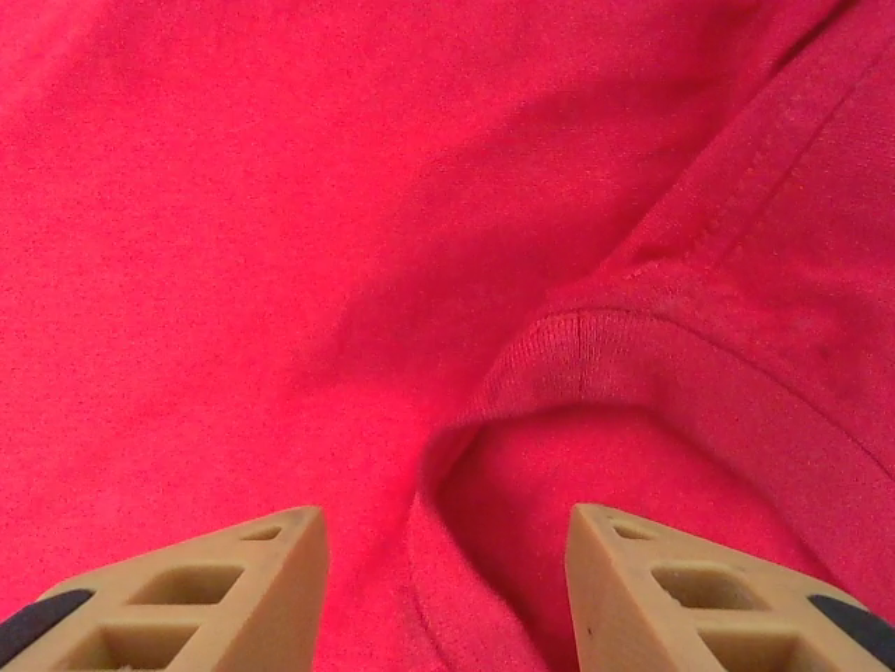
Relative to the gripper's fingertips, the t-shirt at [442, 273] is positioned 0 inches left, 1 inch up and 2 inches forward.
